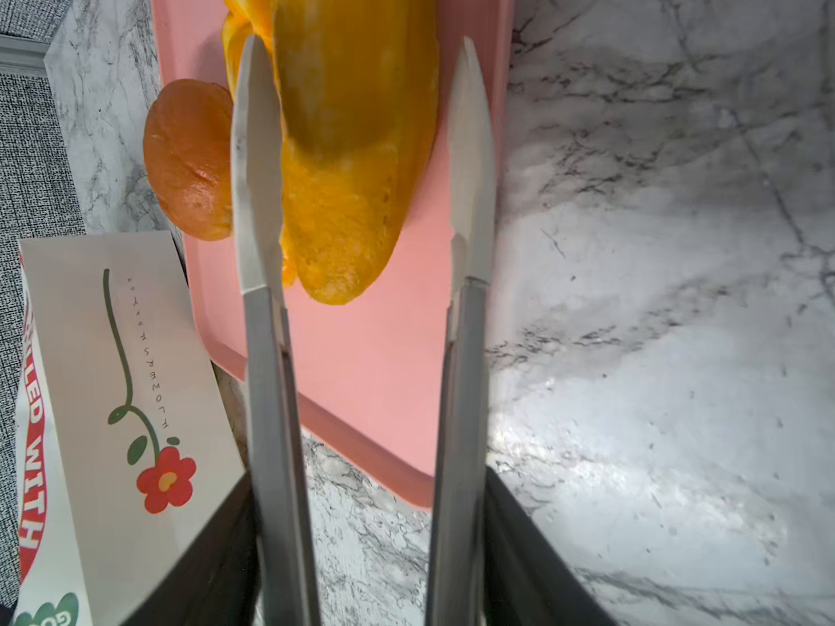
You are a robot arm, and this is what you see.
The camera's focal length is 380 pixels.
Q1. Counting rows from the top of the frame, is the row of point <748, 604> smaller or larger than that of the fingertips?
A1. Larger.

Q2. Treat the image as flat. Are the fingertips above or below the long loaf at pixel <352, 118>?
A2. Below.

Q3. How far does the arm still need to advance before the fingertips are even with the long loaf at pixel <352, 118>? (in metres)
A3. About 0.081 m.

